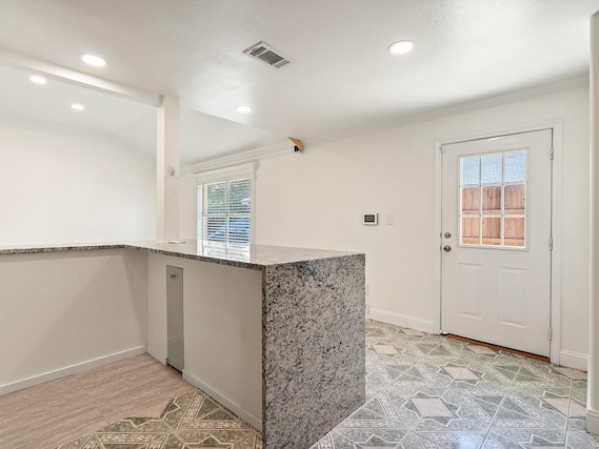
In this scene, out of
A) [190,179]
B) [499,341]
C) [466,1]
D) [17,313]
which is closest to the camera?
[466,1]

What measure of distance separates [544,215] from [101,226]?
6335 millimetres

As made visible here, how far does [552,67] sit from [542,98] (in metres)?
0.42

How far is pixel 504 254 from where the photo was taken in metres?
3.04

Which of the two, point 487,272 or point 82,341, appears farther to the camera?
point 487,272

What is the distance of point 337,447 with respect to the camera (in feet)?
5.56

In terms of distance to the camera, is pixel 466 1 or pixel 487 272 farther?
pixel 487 272

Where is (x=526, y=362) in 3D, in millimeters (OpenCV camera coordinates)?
(1861, 1134, 2782)

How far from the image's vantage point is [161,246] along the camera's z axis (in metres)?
2.46

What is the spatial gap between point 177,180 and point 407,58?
2.24 m

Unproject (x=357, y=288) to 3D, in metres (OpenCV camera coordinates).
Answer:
(0.34, 0.39, 1.99)

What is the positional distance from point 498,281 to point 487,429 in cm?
156

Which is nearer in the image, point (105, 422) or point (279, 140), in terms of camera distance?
point (105, 422)

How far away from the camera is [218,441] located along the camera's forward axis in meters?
1.70

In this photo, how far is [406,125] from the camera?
361 cm

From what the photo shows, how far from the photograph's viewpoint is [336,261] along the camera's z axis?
185 centimetres

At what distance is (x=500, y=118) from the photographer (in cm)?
303

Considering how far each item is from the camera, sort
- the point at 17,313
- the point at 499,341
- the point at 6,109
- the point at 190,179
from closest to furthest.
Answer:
the point at 17,313 < the point at 499,341 < the point at 6,109 < the point at 190,179

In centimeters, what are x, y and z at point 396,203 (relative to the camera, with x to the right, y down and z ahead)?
(107, -23, 370)

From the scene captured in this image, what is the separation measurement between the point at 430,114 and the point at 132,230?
5483mm

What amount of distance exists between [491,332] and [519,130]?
183 centimetres

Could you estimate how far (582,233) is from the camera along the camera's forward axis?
266cm

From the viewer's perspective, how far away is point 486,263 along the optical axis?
314 centimetres
